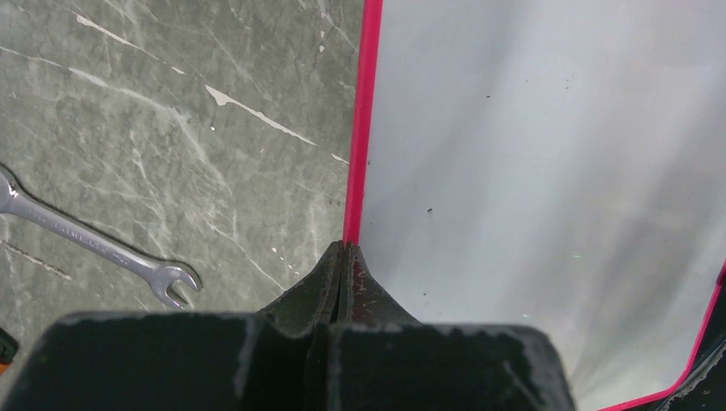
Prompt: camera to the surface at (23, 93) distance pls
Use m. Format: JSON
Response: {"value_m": 0.304}

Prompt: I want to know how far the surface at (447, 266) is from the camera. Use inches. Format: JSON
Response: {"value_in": 7.2}

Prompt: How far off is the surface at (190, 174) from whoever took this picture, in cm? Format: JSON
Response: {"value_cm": 31.6}

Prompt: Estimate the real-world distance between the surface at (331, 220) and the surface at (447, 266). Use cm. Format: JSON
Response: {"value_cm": 15.5}

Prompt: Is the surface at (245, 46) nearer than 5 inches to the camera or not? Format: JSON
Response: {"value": false}

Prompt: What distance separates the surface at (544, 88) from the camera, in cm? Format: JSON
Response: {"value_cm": 17.8}

